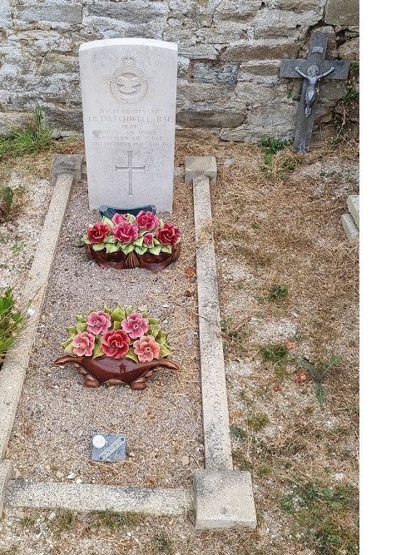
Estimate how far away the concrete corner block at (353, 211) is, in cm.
452.0
